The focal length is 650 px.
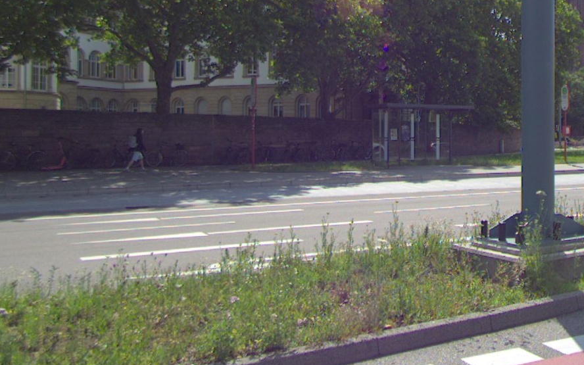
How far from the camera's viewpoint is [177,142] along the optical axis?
28846 mm

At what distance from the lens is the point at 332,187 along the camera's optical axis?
1945 centimetres

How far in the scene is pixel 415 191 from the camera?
17477 millimetres

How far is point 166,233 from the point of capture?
33.4 ft

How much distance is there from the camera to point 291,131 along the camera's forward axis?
111 ft

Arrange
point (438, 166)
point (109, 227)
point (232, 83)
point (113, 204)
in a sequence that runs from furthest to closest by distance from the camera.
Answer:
point (232, 83), point (438, 166), point (113, 204), point (109, 227)

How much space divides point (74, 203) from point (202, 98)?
5103 cm

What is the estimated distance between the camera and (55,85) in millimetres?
57031

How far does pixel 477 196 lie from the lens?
15.0m

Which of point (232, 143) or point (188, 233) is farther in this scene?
point (232, 143)

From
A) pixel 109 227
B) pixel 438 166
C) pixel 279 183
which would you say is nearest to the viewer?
pixel 109 227

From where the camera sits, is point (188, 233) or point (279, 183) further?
point (279, 183)

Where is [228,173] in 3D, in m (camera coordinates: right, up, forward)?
(-2.02, 0.31, 21.84)

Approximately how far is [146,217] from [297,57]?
605 inches

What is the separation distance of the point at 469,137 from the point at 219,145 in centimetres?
2594

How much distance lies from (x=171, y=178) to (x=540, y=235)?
15.5 metres

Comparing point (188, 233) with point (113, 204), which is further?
point (113, 204)

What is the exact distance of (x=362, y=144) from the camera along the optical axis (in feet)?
124

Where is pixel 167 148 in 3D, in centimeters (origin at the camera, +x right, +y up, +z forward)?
(-527, 146, 2900)

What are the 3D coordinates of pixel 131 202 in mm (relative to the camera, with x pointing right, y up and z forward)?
(-3752, -433, 16257)

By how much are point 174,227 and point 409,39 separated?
1087 inches

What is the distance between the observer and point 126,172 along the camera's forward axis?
2226 cm

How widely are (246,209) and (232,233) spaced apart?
402 centimetres
